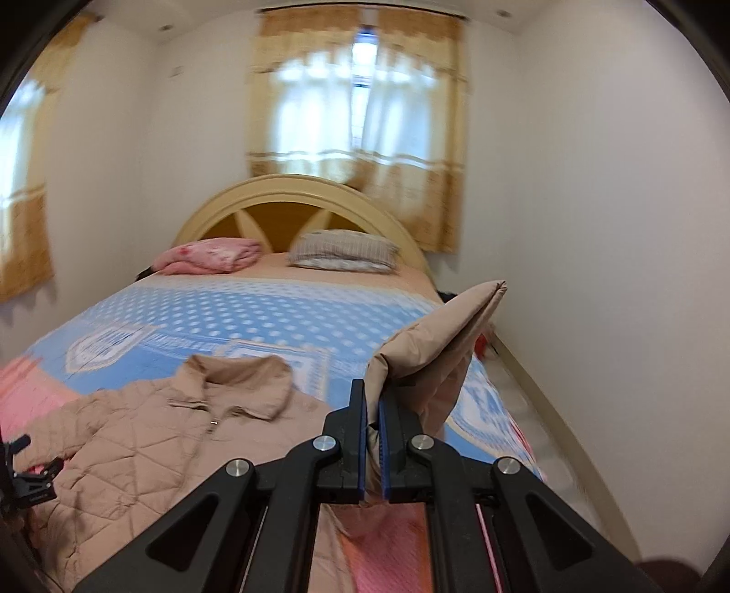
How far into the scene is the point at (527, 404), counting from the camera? It's 1.43 m away.
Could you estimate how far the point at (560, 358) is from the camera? Estimated at 1.24 m.
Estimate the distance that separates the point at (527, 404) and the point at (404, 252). 1.24 m
